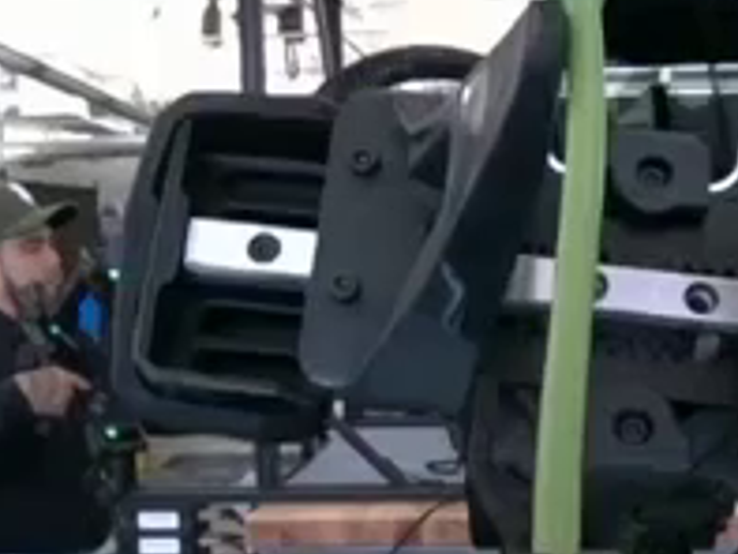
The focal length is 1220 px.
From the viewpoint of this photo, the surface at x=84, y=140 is 524 centimeters away.
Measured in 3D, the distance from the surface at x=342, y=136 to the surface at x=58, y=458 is 218 centimeters.
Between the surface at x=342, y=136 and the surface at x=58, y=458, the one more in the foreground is the surface at x=342, y=136.
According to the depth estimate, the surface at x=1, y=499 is 227 centimeters from the camera.
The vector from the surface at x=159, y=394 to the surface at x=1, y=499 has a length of 220 centimeters.
